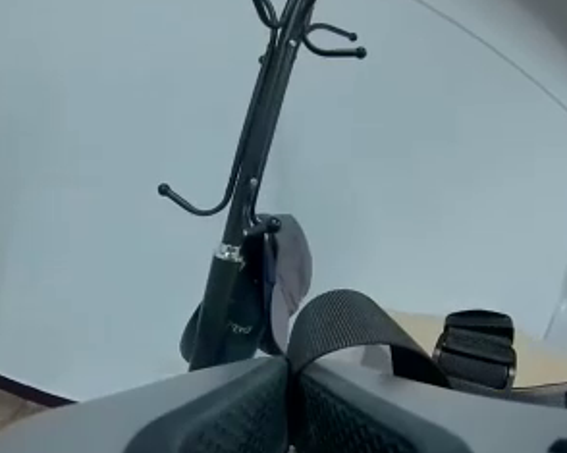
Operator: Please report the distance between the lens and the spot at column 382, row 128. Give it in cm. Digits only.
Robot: 114
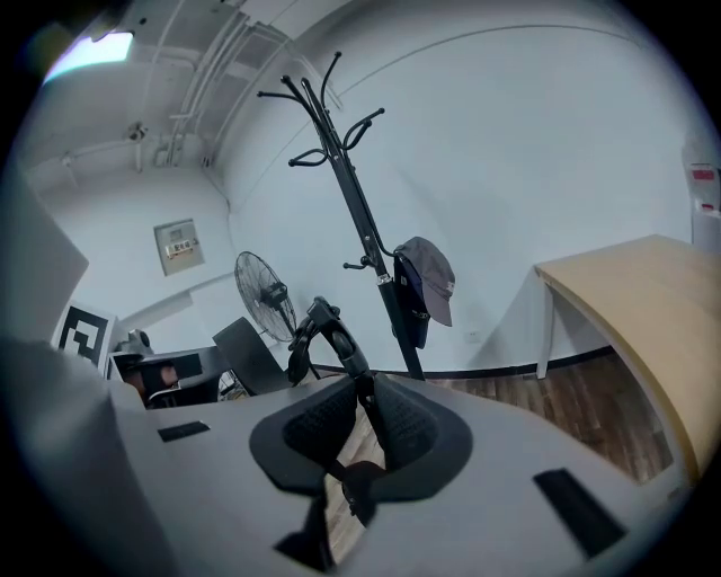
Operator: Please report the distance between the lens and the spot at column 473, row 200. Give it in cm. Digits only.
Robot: 73
